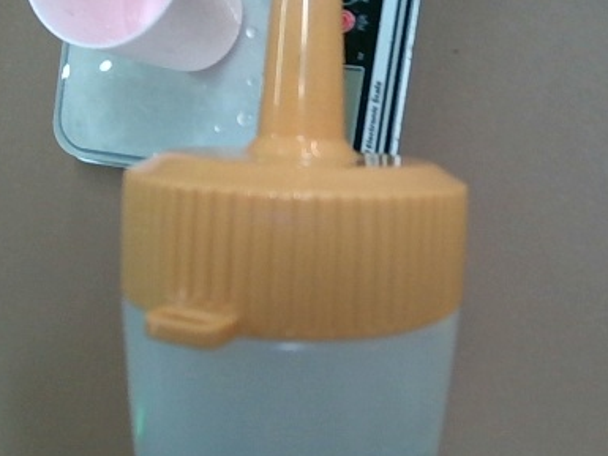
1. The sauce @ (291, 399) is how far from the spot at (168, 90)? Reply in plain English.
The distance separating the spot at (168, 90) and the sauce @ (291, 399) is roughly 11.2in.
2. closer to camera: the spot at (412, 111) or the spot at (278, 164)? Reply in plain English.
Between the spot at (412, 111) and the spot at (278, 164), the one more in the foreground is the spot at (278, 164).
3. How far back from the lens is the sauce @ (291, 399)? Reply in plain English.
The estimated depth of the sauce @ (291, 399) from the camera is 3.2in.
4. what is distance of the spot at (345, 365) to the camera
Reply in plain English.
The camera is separated from the spot at (345, 365) by 3.1in.
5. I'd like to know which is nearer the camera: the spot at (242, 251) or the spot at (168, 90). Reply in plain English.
Between the spot at (242, 251) and the spot at (168, 90), the one more in the foreground is the spot at (242, 251).
